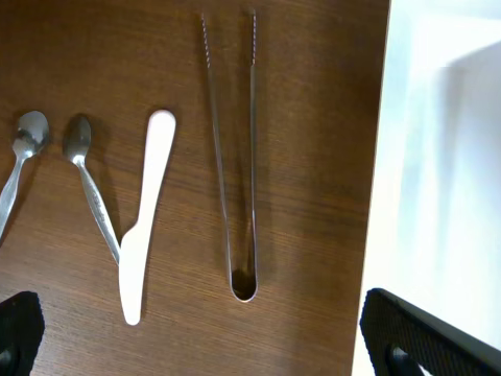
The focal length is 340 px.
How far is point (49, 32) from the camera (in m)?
0.291
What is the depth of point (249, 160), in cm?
27.4
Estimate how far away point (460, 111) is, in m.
0.253
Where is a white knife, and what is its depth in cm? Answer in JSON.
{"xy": [135, 243], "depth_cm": 27.7}
